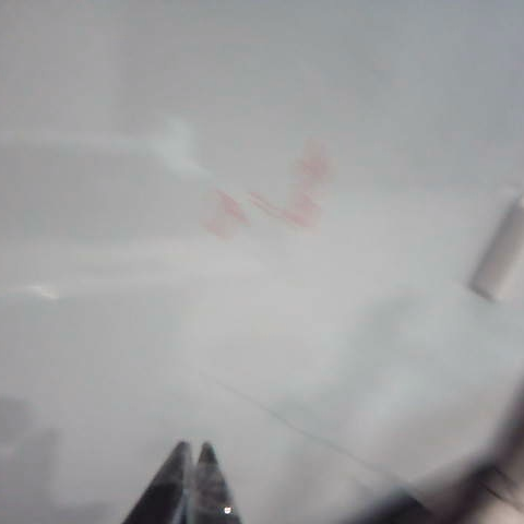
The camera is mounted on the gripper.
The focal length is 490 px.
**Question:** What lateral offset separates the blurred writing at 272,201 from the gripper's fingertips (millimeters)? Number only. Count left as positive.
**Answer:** -29

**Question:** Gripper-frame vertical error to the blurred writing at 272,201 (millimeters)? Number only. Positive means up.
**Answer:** -59

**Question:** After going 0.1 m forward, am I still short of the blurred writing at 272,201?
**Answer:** Yes.

